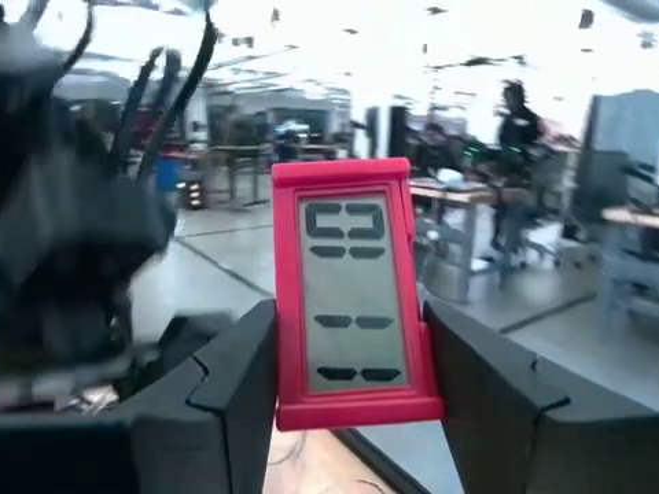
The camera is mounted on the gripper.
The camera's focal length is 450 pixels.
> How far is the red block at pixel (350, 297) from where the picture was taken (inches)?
4 in
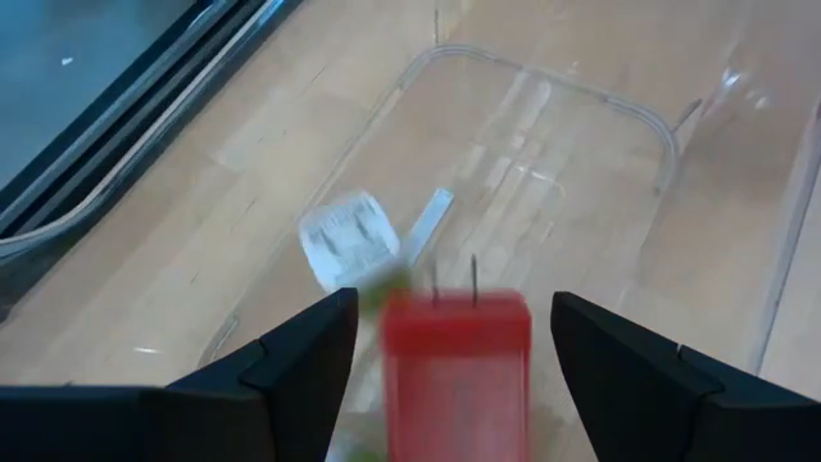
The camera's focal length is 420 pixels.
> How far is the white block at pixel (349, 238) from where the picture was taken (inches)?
6 in
